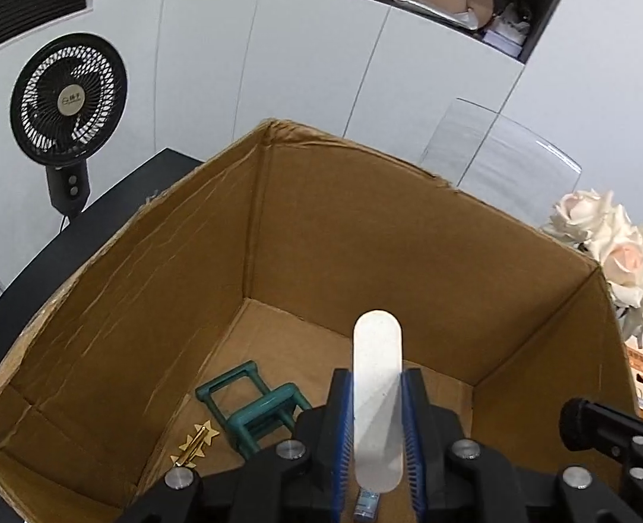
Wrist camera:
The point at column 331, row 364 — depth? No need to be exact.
Depth: 35 centimetres.
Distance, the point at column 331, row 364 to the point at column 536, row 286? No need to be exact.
roughly 21 centimetres
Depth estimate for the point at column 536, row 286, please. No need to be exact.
Depth: 25 centimetres.
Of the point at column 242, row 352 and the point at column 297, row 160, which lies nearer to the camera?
Going with the point at column 297, row 160.
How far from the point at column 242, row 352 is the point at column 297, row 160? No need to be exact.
My estimate is 19 centimetres.
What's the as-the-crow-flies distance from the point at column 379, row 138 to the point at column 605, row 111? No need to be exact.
It comes to 73 centimetres.
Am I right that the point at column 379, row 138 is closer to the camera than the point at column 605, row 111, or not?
nope
